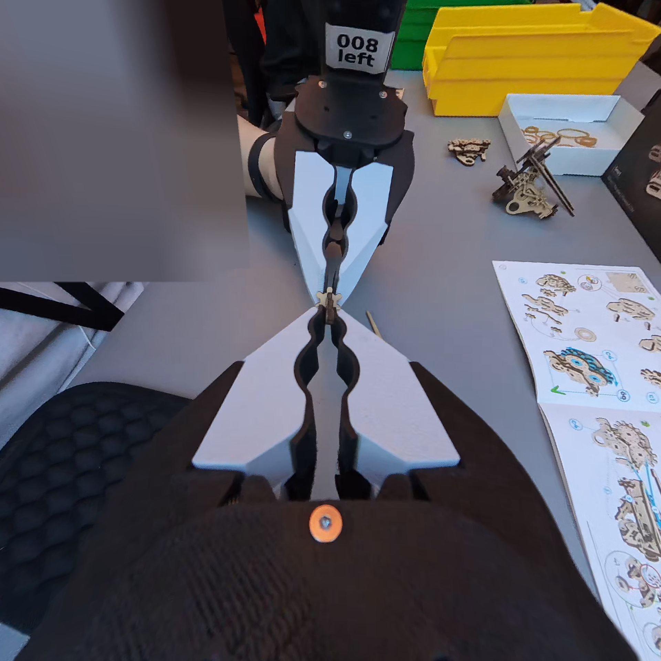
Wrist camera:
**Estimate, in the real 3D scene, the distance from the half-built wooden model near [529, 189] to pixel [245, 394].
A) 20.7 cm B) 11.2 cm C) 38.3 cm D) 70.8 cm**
C

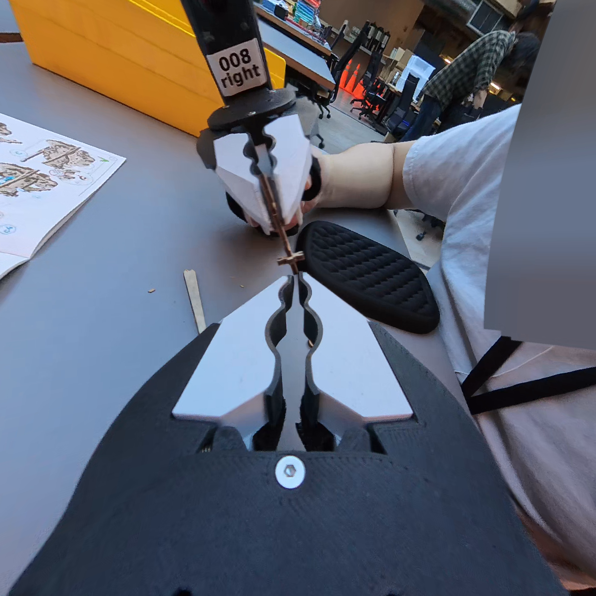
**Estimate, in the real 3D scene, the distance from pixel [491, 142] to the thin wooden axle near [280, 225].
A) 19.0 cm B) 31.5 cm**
B

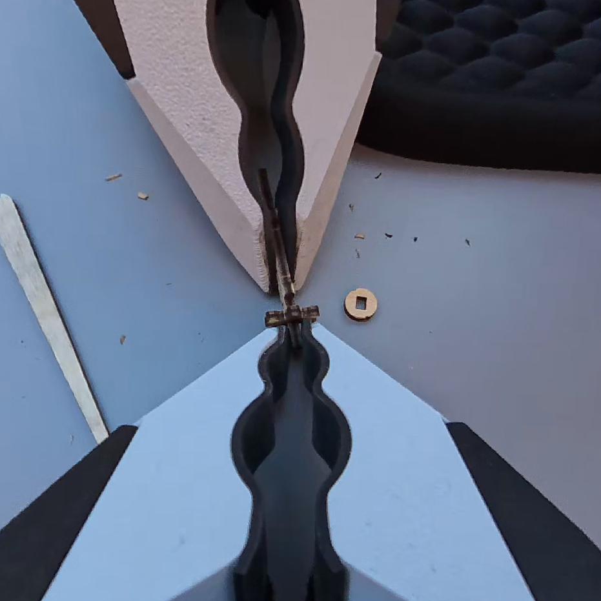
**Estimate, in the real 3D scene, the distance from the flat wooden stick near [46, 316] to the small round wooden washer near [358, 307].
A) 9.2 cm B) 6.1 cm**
A

